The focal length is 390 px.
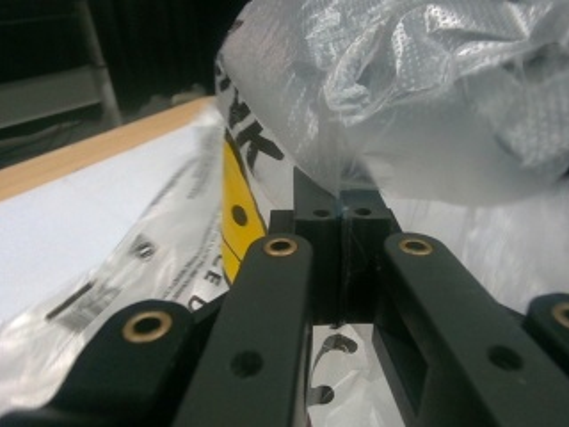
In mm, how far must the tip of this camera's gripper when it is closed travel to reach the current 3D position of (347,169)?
11

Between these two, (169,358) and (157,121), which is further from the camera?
(157,121)

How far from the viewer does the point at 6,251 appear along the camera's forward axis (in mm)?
314

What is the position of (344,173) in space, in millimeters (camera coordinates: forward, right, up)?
(109, 17, 11)

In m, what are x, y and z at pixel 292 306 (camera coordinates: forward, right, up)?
(0.063, 0.001, -0.015)

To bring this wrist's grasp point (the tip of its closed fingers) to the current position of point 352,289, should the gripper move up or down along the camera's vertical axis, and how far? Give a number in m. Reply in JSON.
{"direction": "down", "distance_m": 0.023}

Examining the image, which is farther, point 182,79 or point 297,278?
point 182,79

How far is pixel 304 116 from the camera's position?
0.368 feet

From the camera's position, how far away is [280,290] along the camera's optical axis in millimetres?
67

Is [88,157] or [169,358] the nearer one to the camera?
[169,358]

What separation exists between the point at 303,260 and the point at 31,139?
1918 mm

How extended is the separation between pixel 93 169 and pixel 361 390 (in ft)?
1.143

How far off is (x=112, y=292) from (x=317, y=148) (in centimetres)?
22.6

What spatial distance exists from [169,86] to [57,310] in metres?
1.991

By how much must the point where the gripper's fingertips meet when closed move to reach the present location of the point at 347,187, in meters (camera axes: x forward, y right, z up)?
(0.002, 0.007, 0.003)

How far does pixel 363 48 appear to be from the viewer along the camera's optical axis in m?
0.110

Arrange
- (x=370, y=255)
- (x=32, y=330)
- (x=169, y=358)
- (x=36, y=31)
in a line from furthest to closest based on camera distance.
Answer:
1. (x=36, y=31)
2. (x=32, y=330)
3. (x=370, y=255)
4. (x=169, y=358)

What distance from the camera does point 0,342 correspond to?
0.249m

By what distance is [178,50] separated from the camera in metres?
1.959

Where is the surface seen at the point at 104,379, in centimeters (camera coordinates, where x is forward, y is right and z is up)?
(5.2, -2.4, -2.2)

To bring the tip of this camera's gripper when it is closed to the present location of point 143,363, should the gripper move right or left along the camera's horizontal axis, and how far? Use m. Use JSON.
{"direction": "left", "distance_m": 0.030}

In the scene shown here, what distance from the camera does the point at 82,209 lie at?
36.0 cm

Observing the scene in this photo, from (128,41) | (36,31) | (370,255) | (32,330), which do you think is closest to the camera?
(370,255)

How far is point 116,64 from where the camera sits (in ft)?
5.444

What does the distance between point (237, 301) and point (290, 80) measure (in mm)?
75

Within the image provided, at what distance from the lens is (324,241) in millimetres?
92

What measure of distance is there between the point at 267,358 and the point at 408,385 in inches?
1.36
